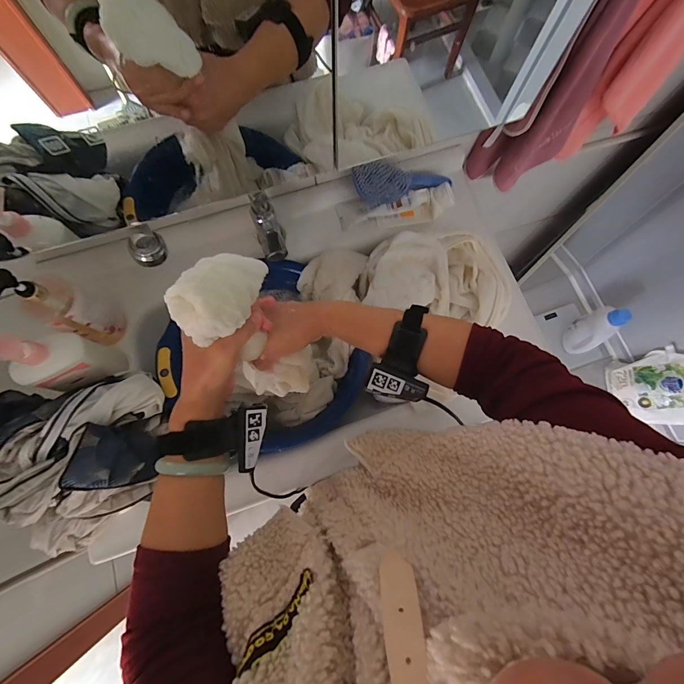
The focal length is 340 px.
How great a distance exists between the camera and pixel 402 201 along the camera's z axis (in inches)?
25.59

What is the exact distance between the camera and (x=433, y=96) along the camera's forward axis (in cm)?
206.1

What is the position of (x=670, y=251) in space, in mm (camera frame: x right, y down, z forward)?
(1201, -331, 1247)

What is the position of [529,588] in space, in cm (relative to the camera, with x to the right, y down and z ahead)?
(11.0, 14.4, 19.9)

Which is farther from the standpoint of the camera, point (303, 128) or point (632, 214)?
point (632, 214)

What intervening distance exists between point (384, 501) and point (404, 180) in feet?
1.843

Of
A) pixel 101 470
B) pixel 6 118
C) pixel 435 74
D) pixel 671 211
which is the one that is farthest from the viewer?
pixel 435 74

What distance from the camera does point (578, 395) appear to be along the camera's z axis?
29.3 cm

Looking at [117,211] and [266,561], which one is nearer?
[266,561]

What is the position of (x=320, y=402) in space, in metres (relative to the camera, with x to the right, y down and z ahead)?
(-0.038, 0.107, 0.604)

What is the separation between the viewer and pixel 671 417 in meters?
1.288

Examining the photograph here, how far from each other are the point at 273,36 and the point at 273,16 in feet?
0.127

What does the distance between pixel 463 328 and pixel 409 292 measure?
0.216 meters

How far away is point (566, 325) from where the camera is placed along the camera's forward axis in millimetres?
1494

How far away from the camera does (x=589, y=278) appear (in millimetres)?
1555

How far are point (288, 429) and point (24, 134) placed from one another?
2.111 ft

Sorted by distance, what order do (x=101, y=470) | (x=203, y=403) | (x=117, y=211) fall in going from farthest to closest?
(x=117, y=211), (x=101, y=470), (x=203, y=403)

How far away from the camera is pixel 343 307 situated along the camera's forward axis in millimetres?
384

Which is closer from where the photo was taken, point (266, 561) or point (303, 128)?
point (266, 561)

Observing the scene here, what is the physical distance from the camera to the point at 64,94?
1.549 metres

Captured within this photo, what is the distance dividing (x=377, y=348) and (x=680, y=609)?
0.938 feet

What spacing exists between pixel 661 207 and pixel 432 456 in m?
1.503

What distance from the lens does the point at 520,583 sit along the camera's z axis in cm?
20.4
